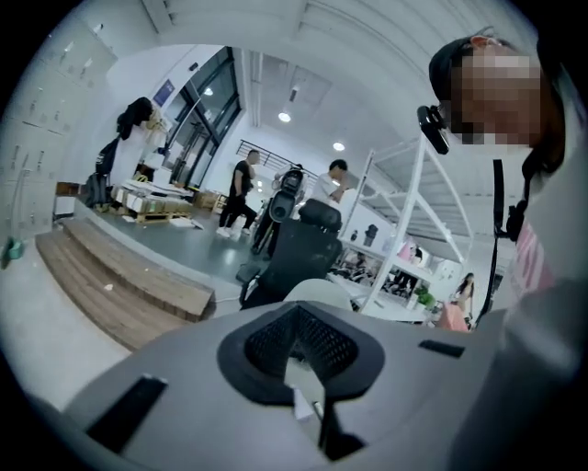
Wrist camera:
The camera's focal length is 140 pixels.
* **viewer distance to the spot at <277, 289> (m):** 0.97
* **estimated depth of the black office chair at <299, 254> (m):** 1.01
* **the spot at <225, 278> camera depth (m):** 1.17
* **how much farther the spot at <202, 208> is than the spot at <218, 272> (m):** 2.89
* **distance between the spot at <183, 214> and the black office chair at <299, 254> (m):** 2.30
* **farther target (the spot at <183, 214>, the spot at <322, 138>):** spot at <322, 138>
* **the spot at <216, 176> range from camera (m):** 5.04
